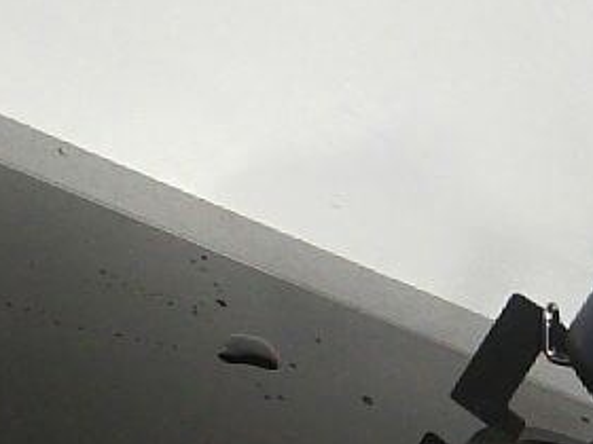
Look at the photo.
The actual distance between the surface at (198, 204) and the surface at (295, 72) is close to 9 centimeters.
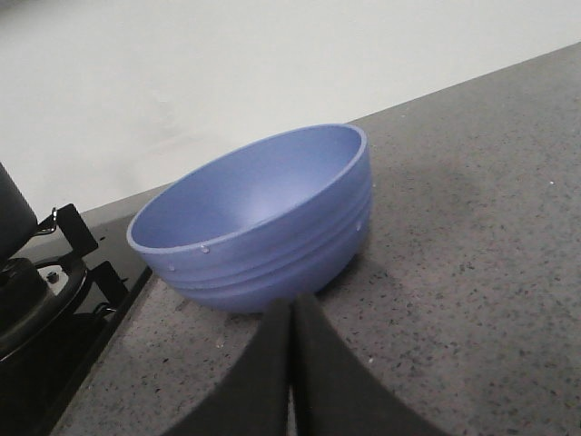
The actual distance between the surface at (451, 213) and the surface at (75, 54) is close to 49 centimeters.
